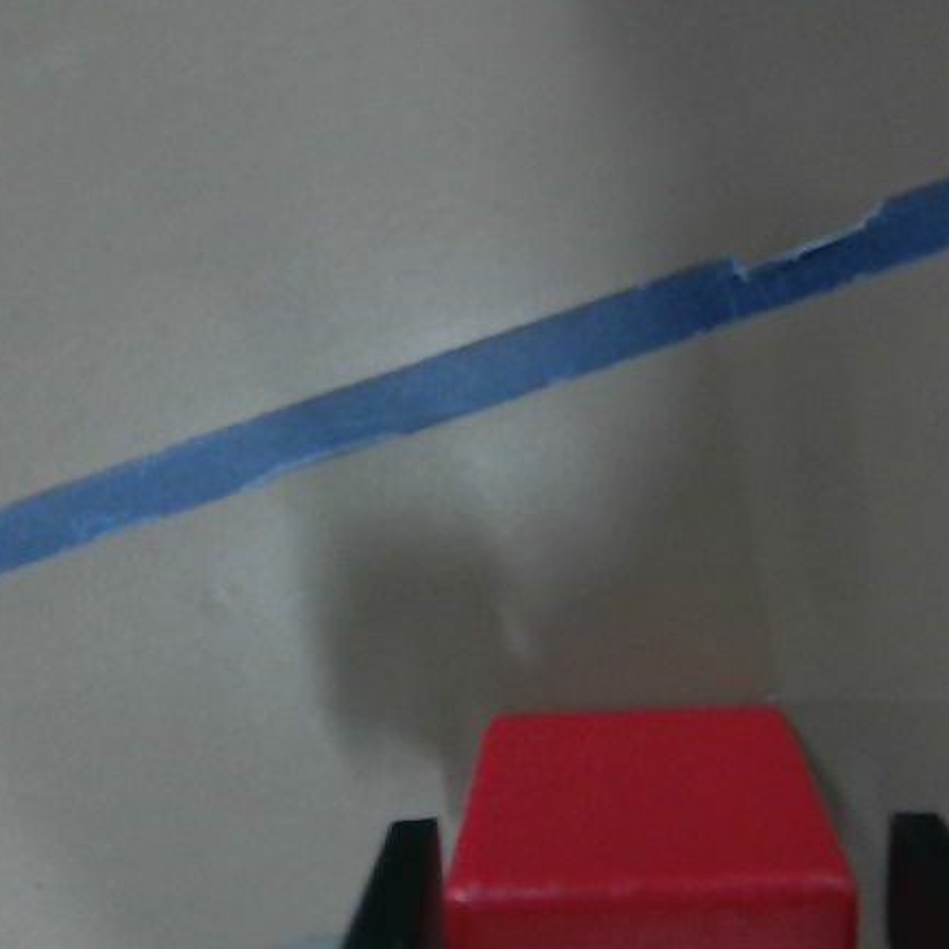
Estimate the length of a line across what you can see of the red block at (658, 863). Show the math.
Actual size ~ 4.8 cm
Edges: (453, 863), (845, 863)
Size in pixels = 845 - 453 = 392 px
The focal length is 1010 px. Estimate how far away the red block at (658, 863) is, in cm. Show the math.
Distance from the camera = focal length * actual size / size in pixels = 1010 * 4.8 / 392 = 12.4 cm
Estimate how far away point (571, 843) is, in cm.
12.7
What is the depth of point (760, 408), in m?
0.156
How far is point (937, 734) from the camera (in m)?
0.168
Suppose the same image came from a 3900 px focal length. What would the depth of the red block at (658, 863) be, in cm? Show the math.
Distance from the camera = focal length * actual size / size in pixels = 3900 * 4.8 / 392 = 47.8 cm
